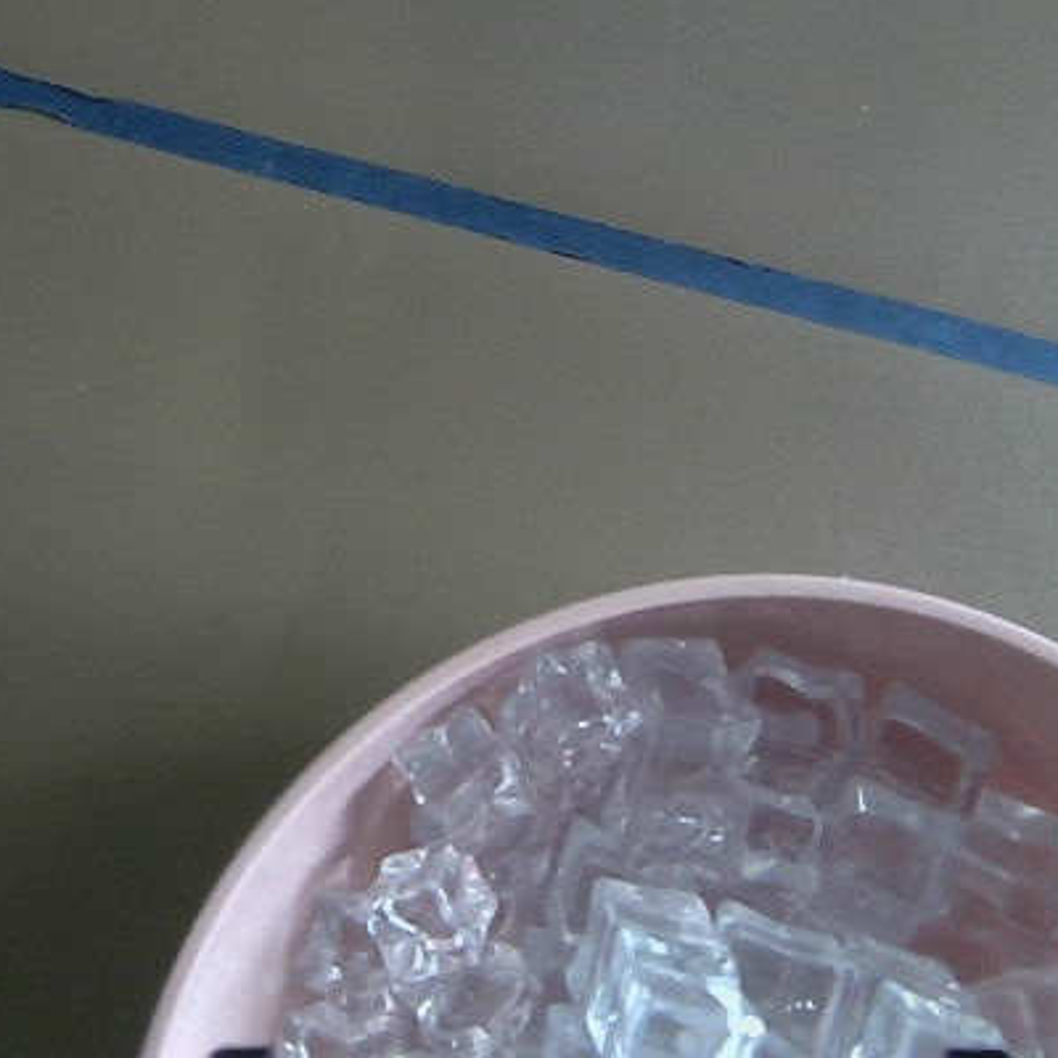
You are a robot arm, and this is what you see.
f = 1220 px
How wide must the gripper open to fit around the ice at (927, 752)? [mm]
About 25 mm

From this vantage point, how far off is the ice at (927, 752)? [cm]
About 24.1 cm

